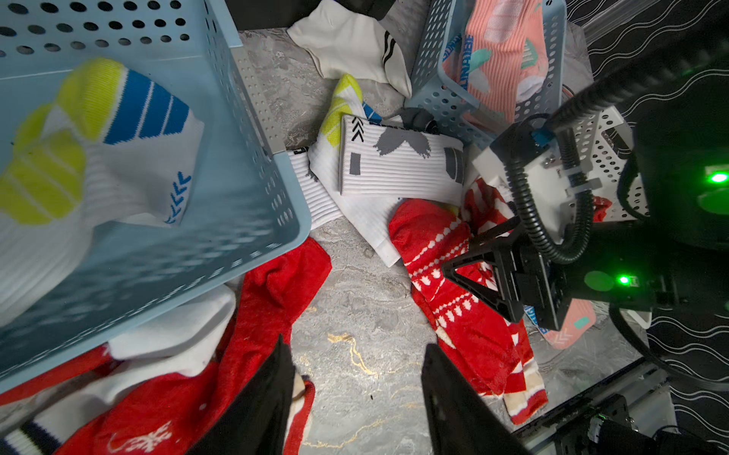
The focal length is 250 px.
<question>left or right to line up w/ the white sock located at <350, 44>?</question>
<answer>Left.</answer>
<question>How far must the fingertips go to be at the back blue basket located at <145, 269>?</question>
<answer>211 millimeters.</answer>
<question>What's the camera depth reading for the salmon-pink sock located at <505, 65>?</question>
<answer>354 millimeters.</answer>
